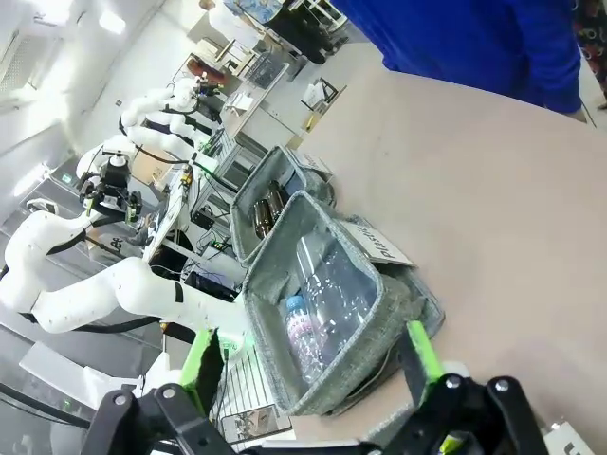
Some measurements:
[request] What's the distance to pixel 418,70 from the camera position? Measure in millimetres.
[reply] Around 639 millimetres.
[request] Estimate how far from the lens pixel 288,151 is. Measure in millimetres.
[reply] Depth: 785 millimetres.
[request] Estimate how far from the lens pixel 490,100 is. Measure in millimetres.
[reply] Close to 461 millimetres.
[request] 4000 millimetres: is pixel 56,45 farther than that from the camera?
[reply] no
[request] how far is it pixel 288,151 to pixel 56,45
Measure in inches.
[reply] 121.4 inches or so.
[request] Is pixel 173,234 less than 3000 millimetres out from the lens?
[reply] yes
